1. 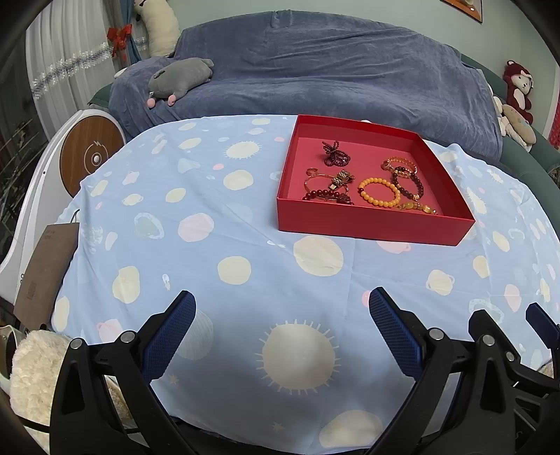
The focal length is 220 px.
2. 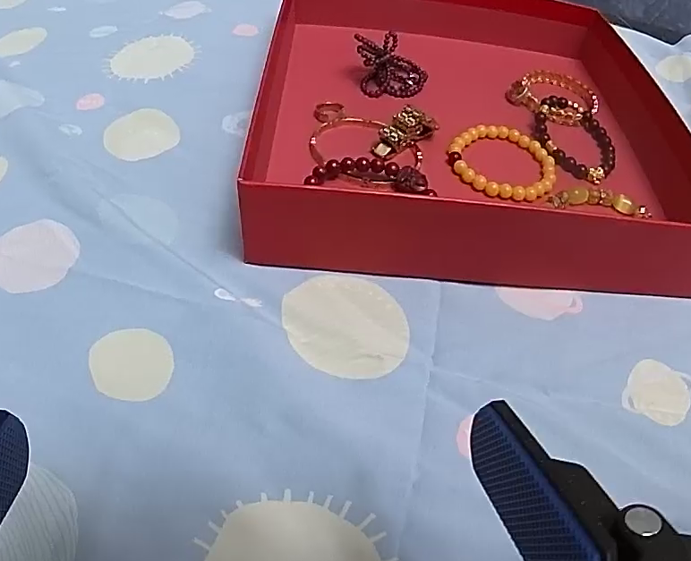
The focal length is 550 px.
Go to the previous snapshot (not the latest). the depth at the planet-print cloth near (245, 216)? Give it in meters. 0.255m
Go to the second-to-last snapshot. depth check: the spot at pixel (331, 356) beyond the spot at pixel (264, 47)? No
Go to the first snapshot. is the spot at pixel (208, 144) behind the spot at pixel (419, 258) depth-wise Yes
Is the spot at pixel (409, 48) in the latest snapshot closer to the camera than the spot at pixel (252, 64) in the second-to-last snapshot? Yes
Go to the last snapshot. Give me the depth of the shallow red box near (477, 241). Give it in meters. 0.220m
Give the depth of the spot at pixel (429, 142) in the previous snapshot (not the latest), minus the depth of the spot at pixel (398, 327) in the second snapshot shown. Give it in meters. 0.186m
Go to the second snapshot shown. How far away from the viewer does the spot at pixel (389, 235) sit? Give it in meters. 0.219m
